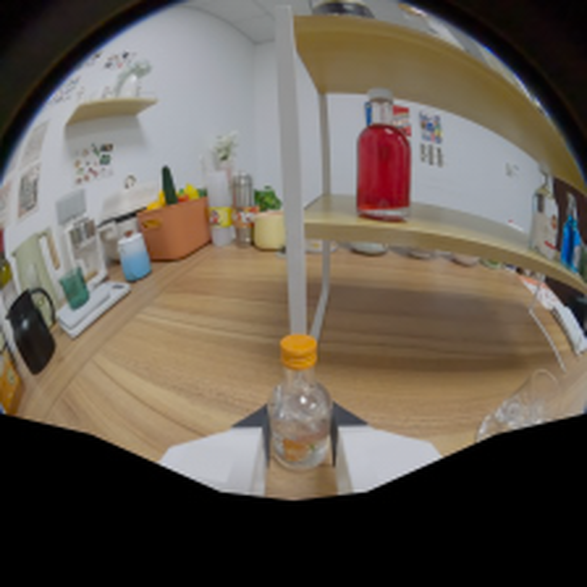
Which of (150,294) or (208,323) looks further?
(150,294)

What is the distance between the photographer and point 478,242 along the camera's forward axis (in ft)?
0.349

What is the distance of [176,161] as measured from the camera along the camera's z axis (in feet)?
2.882

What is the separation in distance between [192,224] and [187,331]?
372 mm

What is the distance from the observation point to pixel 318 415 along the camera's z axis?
10.2 centimetres

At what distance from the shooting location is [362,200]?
0.136 m

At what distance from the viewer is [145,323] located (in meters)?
0.312

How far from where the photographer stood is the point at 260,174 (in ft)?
5.952

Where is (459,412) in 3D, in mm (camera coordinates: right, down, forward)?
(166, 118, 159)

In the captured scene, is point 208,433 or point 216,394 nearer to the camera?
point 208,433

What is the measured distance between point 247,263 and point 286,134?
41.7cm

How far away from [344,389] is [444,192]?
2.049 m

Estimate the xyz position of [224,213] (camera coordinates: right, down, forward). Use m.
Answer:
(-0.192, -0.225, 0.584)

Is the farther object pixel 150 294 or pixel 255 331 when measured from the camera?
pixel 150 294

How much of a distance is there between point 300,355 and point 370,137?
133 millimetres

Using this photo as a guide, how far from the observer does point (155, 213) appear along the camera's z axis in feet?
1.565

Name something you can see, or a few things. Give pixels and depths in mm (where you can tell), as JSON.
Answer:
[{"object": "long light-wood countertop", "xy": [263, 328], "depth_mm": 299}, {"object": "orange screw cap", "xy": [300, 352], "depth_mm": 95}, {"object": "clear drinking glass", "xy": [525, 404]}]

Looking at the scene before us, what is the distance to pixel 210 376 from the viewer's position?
0.746 feet
